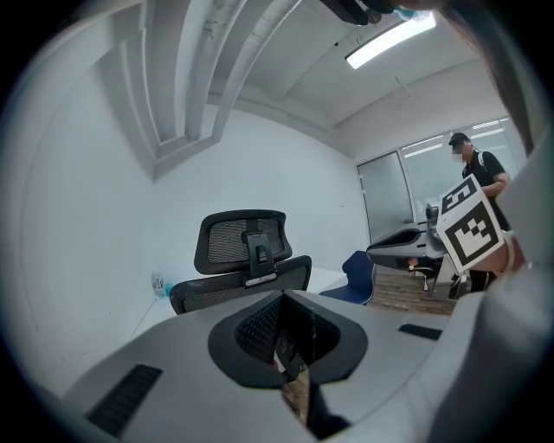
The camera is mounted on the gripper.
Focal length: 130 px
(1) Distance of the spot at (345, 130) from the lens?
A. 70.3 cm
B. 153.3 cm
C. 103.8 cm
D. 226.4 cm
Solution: D
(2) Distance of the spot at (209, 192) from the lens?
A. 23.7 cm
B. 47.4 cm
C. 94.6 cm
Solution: C
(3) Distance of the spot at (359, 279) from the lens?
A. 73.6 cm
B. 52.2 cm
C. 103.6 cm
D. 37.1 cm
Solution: C
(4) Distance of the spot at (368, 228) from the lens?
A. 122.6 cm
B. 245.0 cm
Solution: B
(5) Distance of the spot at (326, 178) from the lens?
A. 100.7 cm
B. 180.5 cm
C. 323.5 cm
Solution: B
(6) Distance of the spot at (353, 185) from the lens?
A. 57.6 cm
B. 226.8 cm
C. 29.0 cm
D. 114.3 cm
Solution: B
